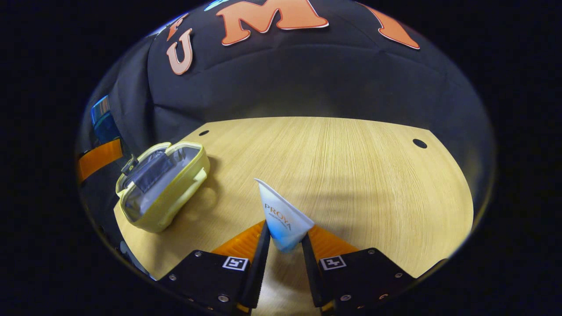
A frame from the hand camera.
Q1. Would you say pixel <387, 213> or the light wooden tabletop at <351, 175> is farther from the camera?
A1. the light wooden tabletop at <351, 175>

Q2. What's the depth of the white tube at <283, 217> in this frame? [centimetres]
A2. about 10.9 centimetres

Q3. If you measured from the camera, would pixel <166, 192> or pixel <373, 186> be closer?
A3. pixel <166, 192>

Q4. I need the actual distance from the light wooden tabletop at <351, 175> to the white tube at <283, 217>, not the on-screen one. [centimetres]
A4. about 19.5 centimetres

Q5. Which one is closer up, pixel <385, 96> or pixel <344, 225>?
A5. pixel <344, 225>

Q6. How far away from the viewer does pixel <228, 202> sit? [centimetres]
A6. about 24.6 centimetres

